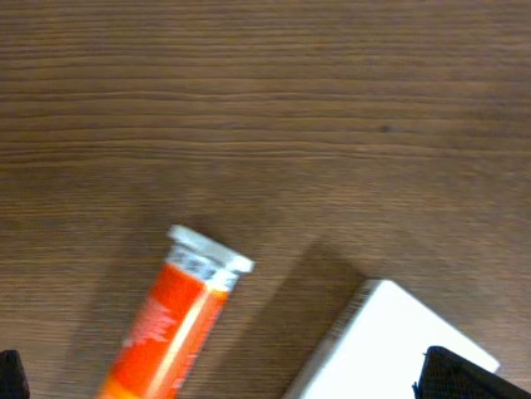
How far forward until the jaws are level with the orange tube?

About 6.1cm

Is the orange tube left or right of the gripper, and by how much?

0.7cm left

